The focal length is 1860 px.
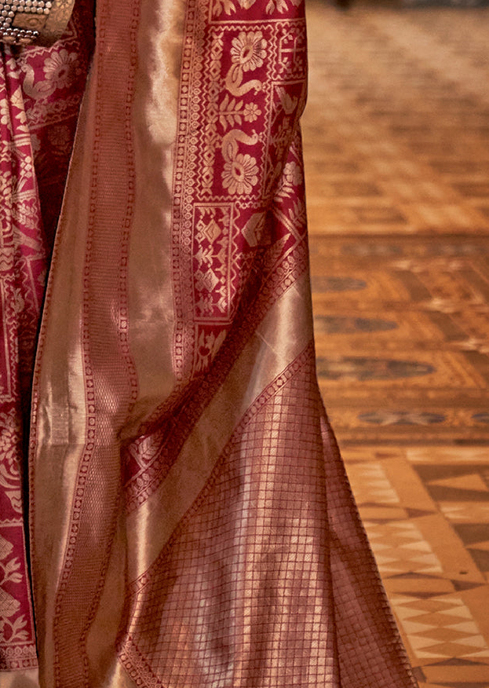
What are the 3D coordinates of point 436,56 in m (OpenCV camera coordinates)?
(1.01, -1.51, 9.70)

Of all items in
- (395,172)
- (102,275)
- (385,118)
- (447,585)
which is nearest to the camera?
(102,275)

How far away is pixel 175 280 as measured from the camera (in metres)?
2.02

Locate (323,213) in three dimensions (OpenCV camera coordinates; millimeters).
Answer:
(250, -412, 5840)

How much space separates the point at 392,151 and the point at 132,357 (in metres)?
5.11

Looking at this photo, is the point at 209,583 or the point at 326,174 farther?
the point at 326,174

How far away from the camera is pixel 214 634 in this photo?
6.81 ft

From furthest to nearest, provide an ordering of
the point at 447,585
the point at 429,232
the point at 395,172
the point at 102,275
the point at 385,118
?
the point at 385,118, the point at 395,172, the point at 429,232, the point at 447,585, the point at 102,275

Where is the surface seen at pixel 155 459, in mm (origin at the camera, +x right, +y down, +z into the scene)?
(-101, 129, 2094)

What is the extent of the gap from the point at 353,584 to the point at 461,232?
352 centimetres

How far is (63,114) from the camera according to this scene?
2.05 meters

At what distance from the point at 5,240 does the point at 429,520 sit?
4.33ft

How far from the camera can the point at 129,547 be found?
2099 millimetres

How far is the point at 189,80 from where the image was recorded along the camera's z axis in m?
2.01

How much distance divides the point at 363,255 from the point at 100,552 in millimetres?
3272

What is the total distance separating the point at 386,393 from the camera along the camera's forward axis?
393cm

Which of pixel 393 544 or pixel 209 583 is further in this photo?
pixel 393 544

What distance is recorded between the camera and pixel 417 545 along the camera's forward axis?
2.99m

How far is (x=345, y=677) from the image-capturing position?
2.12m

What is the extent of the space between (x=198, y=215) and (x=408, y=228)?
12.0 ft

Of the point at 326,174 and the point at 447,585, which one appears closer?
the point at 447,585

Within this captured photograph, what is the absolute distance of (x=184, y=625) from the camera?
2.09 metres

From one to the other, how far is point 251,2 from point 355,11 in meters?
10.1
